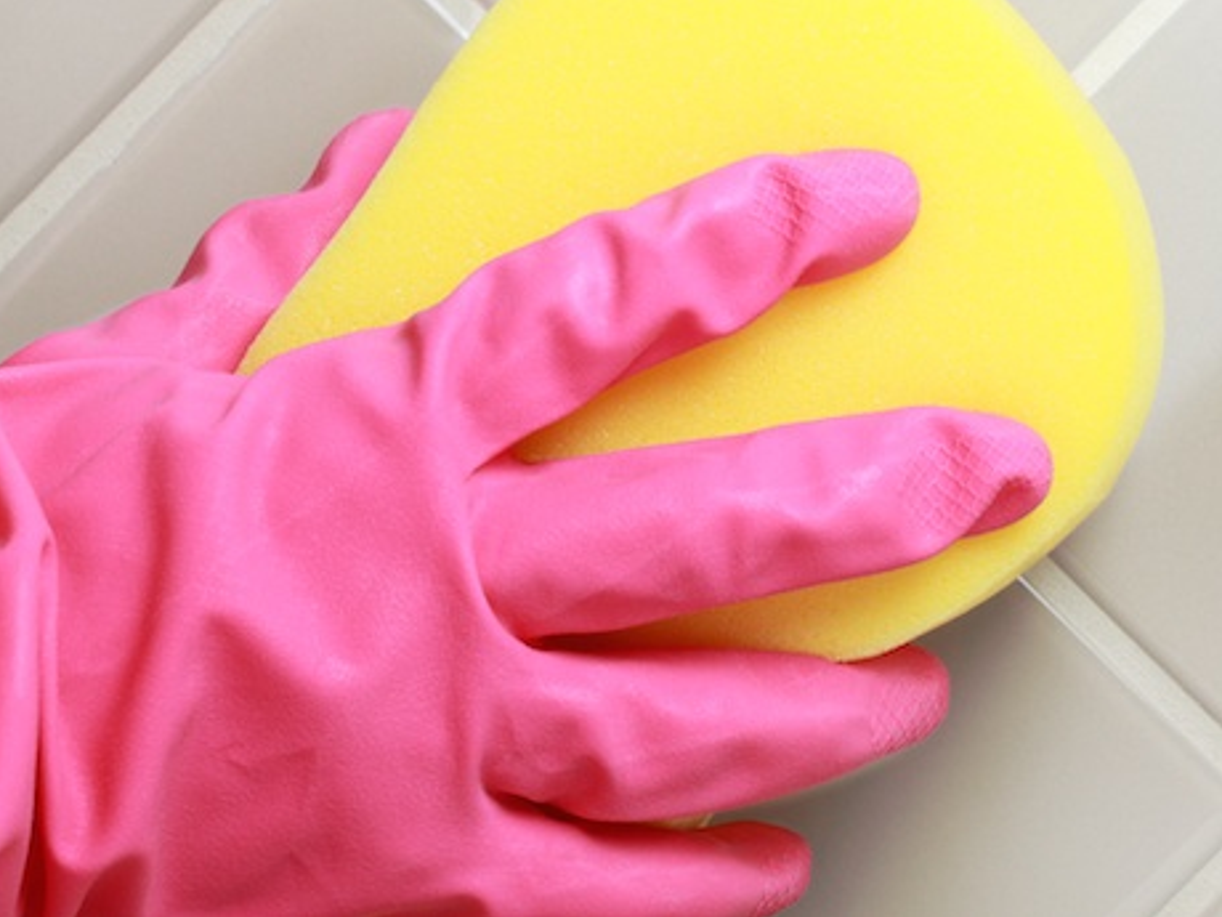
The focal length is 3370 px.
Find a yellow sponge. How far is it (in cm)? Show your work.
Position in the image: (755, 78)
Edge pixels: (468, 46), (1146, 389)
Span in pixels = sqrt((1146 - 468)^2 + (389 - 46)^2) = 760 px
Actual span ≈ 11.0 cm
Depth = focal length * actual span / span in pixels = 3370 * 11.0 / 760 = 48.8 cm
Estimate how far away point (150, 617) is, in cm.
45.6
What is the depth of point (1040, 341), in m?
0.483
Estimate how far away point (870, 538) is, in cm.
46.6
